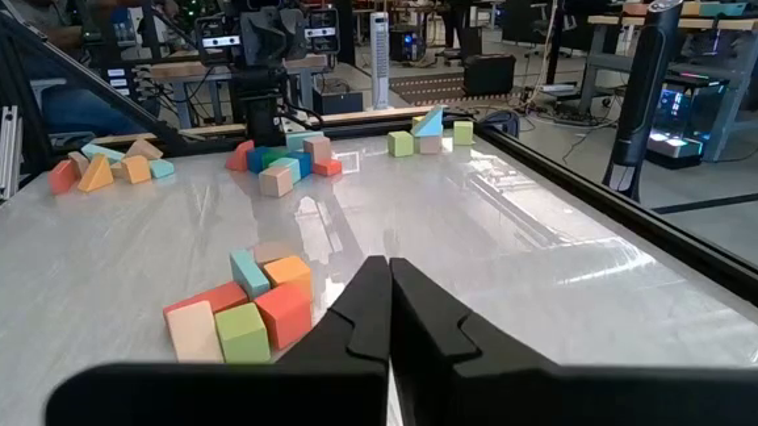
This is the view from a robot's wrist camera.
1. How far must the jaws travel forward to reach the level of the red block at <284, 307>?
18.3 centimetres
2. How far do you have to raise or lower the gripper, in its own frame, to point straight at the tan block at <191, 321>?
down by 13.2 centimetres
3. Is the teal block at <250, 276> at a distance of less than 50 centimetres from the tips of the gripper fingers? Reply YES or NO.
YES
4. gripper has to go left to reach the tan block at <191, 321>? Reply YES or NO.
YES
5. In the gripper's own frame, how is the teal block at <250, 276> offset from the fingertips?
left by 8.5 centimetres / down by 11.7 centimetres / forward by 20.8 centimetres
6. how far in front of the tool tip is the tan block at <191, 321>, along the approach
16.8 centimetres
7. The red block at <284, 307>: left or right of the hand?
left
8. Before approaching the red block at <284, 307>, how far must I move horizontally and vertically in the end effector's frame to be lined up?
left by 5.4 centimetres / down by 12.9 centimetres
